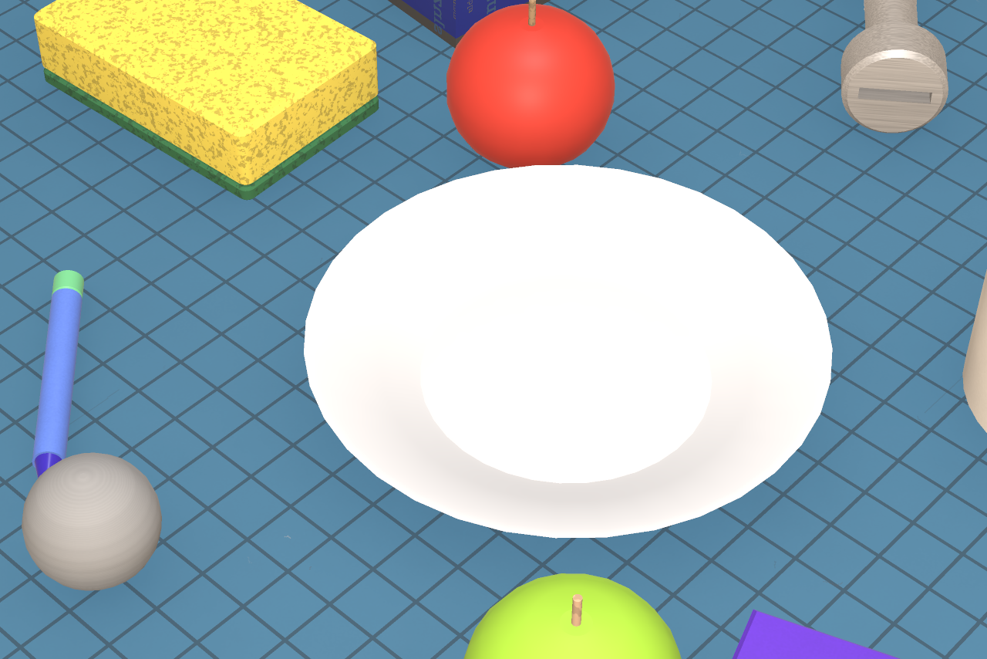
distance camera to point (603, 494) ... 620 mm
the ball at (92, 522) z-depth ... 576 mm
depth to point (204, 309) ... 688 mm
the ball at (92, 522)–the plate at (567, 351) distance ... 172 mm
